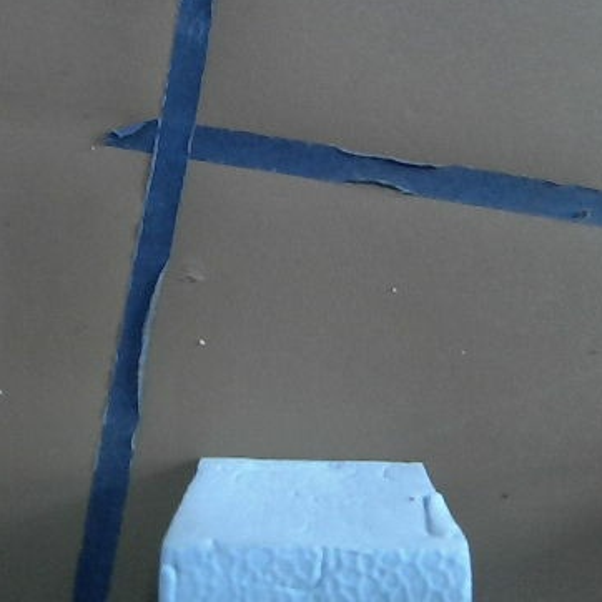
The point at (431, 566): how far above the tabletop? 6.3 cm.
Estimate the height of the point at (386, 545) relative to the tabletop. 6.0 cm.
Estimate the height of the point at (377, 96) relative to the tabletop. 0.0 cm.
